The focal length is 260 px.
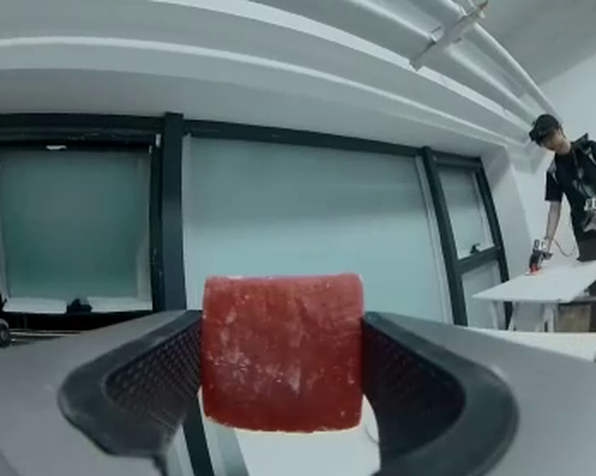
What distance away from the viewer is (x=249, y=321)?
0.098 meters

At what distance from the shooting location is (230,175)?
3.638 ft

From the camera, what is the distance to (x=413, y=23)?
2.810ft

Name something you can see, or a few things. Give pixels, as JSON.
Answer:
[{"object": "person", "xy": [583, 201]}]

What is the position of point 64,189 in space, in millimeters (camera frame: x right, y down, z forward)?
(-992, -167, 844)

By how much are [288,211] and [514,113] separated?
2249mm

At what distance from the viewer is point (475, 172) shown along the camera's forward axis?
2.162 meters

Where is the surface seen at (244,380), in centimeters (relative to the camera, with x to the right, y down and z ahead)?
(-2.0, 5.5, 9.5)

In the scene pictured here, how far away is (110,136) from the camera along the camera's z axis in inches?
31.48

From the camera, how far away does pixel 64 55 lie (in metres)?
0.519

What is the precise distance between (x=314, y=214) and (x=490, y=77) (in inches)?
57.84

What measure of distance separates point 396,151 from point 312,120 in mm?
748

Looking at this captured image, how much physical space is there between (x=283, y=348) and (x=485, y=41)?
158.8cm

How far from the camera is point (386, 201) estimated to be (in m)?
1.557

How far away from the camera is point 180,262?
878mm

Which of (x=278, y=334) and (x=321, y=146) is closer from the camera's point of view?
(x=278, y=334)

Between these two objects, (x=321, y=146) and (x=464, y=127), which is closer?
(x=321, y=146)

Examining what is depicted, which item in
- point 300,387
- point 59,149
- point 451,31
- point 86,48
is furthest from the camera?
point 451,31
